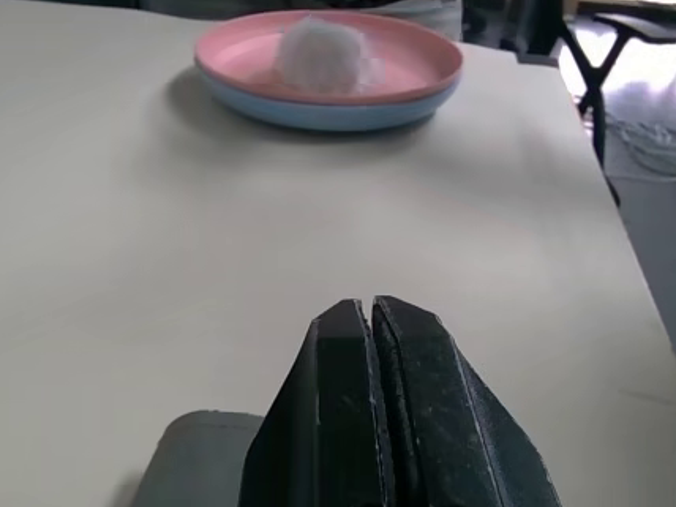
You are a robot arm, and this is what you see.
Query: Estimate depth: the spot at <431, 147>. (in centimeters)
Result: The range from the camera to the spot at <431, 147> is 38.7 cm.
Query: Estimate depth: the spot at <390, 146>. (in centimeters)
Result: The range from the camera to the spot at <390, 146> is 38.4 cm.
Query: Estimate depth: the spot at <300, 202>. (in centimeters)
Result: The range from the camera to the spot at <300, 202> is 32.3 cm.
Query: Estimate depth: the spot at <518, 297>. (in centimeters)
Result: The range from the camera to the spot at <518, 297> is 27.6 cm.
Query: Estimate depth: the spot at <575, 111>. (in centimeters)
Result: The range from the camera to the spot at <575, 111> is 46.1 cm.
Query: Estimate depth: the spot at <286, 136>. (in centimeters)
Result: The range from the camera to the spot at <286, 136> is 38.4 cm.
